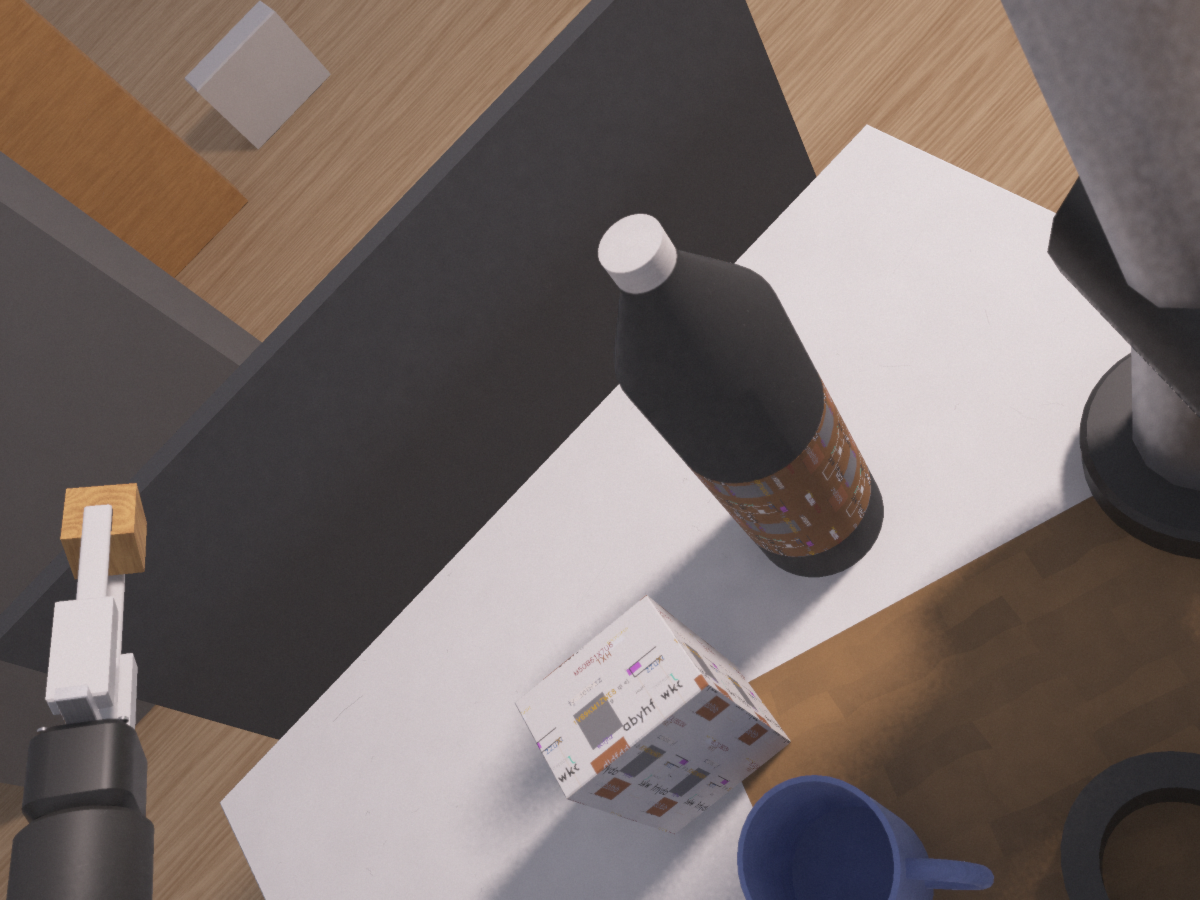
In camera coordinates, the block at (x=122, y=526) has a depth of 508 mm.
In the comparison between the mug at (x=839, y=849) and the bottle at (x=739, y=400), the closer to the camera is the bottle.
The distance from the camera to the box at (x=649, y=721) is 506 mm.
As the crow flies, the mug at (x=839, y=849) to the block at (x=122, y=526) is 430 mm.
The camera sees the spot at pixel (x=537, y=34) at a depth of 2221 mm.
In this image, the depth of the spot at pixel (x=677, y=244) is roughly 930 mm.
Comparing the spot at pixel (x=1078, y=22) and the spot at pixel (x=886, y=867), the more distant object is the spot at pixel (x=886, y=867).
